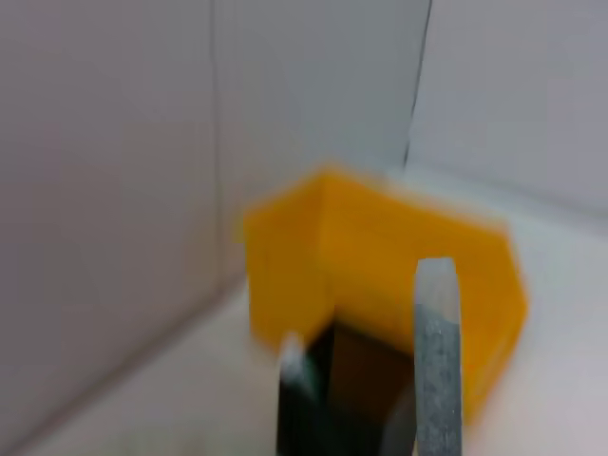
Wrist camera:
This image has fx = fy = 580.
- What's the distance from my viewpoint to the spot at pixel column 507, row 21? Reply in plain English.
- That's 720 millimeters.
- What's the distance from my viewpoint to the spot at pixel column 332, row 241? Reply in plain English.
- That's 589 millimeters.
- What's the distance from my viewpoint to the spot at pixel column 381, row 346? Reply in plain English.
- That's 370 millimeters.
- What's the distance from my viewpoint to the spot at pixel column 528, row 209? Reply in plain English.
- That's 748 millimeters.
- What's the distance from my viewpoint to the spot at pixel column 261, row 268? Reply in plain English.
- That's 496 millimeters.
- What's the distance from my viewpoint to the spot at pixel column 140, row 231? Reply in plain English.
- That's 483 millimeters.
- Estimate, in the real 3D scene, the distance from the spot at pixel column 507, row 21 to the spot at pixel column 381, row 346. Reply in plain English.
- Roughly 524 millimeters.
